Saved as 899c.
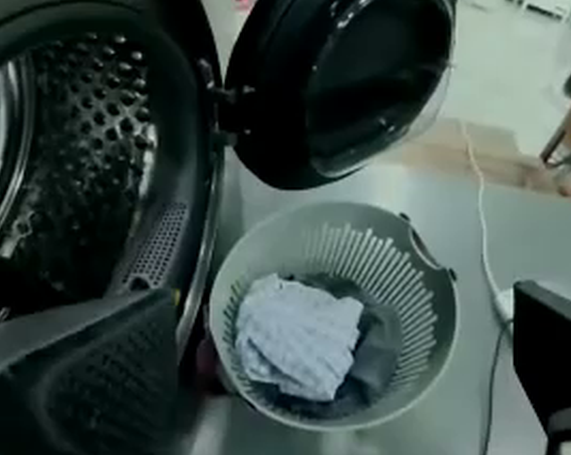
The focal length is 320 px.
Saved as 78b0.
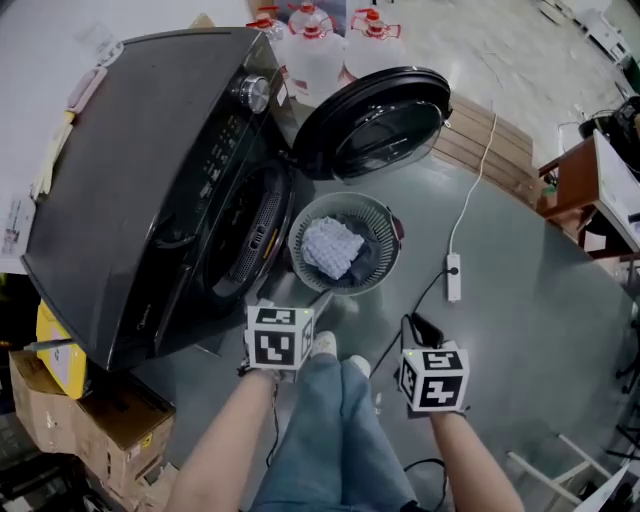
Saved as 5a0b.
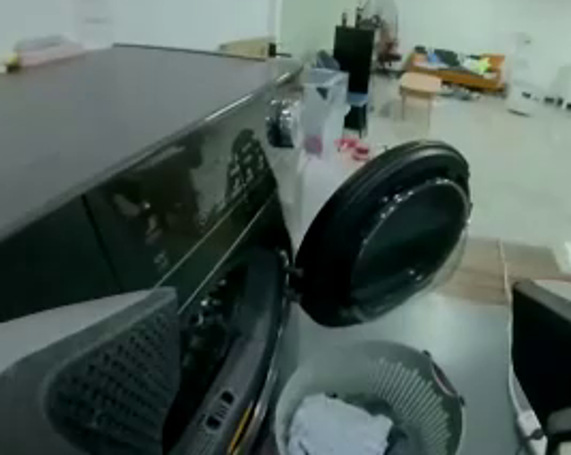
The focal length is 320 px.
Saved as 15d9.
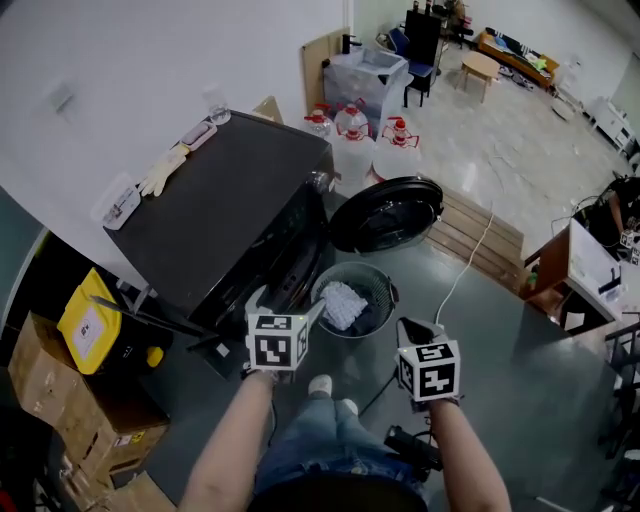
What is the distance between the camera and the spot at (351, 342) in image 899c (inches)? 21.6 in.
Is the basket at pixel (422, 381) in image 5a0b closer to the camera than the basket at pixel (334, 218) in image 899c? No.
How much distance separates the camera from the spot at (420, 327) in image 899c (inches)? 21.3 in.
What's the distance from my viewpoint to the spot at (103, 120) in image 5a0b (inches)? 8.9 in.
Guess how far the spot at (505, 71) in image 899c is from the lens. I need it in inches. 86.5 in.
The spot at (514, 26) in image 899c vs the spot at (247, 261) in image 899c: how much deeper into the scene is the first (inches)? 100.0 in.
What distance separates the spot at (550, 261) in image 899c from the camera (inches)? 31.4 in.
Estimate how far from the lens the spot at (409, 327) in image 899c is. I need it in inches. 22.8 in.
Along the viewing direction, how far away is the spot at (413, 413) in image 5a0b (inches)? 28.9 in.
